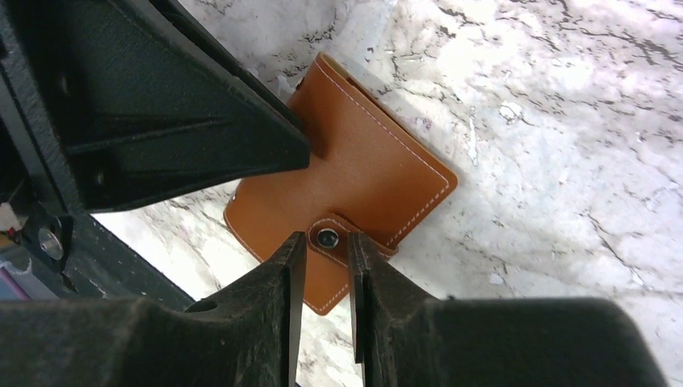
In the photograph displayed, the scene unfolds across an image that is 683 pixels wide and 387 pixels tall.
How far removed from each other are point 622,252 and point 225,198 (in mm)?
193

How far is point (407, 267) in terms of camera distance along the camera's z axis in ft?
0.57

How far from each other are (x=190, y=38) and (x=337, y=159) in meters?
0.07

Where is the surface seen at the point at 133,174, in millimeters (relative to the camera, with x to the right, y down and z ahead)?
(-72, -7, 118)

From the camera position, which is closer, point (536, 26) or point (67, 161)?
point (67, 161)

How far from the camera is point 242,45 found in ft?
0.55

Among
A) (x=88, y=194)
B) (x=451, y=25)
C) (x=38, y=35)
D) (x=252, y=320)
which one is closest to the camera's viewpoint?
(x=252, y=320)

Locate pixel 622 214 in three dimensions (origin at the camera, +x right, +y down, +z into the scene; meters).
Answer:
(0.103, 0.007, 0.128)

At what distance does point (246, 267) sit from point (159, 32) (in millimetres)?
155

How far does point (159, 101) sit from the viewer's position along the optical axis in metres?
0.11

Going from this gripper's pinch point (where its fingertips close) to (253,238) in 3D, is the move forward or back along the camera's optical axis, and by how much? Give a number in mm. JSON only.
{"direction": "forward", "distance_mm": 34}

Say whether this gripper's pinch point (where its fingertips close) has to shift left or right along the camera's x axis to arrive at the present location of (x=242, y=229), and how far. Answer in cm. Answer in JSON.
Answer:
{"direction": "left", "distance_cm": 4.7}

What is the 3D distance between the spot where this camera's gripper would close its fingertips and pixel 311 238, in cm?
1.5

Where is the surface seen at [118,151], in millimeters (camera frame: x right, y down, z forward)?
(-73, -14, 112)

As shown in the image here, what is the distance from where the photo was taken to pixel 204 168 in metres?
0.13

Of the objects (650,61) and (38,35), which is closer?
(38,35)

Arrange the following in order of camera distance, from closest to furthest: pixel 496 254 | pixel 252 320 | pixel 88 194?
pixel 252 320
pixel 88 194
pixel 496 254

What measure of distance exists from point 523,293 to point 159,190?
0.15 m

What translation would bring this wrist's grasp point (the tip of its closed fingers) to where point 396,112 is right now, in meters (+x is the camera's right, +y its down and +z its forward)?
(0.029, -0.054, 0.000)

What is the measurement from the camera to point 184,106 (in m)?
0.11

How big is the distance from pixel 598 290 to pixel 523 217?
0.04 metres

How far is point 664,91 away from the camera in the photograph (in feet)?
0.37

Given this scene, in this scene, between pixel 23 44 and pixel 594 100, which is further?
pixel 594 100

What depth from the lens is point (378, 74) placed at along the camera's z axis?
0.15 metres

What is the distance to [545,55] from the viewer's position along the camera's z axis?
0.399ft

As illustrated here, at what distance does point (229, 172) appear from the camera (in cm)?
13.1

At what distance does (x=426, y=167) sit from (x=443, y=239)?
0.135 feet
